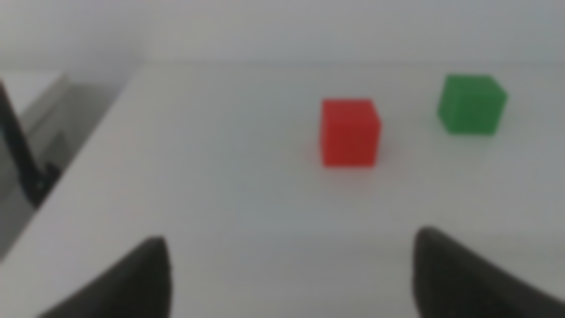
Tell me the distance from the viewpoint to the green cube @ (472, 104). about 16.8 inches
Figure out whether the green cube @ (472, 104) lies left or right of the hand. right
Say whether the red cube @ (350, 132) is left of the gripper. no
